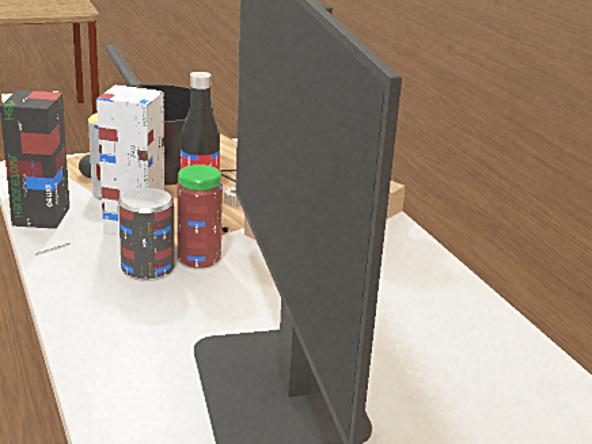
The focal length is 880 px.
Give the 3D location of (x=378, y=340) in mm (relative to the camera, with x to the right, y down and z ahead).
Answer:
(104, 150, 1120)

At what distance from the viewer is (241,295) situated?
1.20 meters

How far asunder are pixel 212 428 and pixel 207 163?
50.3 cm

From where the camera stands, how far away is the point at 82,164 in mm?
1492

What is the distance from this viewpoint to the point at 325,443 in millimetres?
926

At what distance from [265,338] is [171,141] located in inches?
19.58

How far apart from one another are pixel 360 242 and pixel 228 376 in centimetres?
40.7

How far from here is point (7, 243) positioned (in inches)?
100.79

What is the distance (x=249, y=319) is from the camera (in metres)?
1.15

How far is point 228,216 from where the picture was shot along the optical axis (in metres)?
1.41

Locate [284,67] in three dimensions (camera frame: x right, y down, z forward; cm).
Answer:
(-1.1, -15.3, 87.2)

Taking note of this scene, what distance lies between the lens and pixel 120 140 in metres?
1.26

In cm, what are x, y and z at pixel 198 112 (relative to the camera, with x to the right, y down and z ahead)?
(-14.4, -16.3, 131.4)

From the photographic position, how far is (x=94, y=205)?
142.1cm

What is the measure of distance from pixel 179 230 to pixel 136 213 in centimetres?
8.6

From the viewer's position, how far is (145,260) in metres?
1.20
